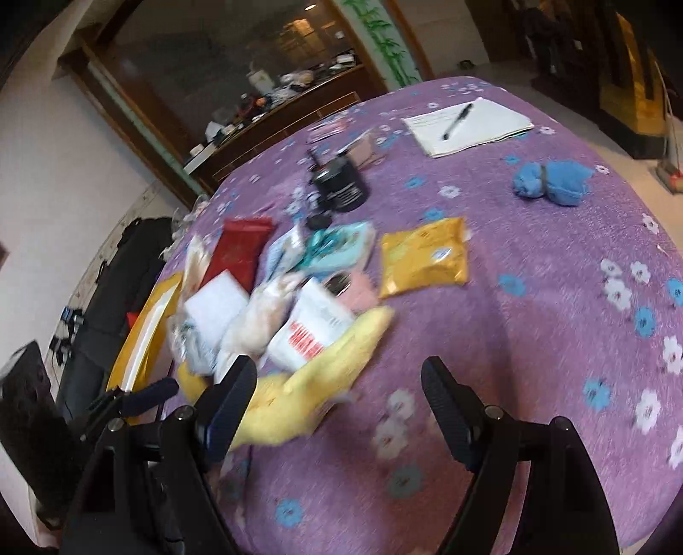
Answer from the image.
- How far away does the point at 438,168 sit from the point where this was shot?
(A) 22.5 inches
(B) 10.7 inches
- B
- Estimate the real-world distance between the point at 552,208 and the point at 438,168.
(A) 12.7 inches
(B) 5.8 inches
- B
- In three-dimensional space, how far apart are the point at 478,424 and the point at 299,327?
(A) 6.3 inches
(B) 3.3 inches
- A
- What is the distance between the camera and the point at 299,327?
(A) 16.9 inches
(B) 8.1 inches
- B
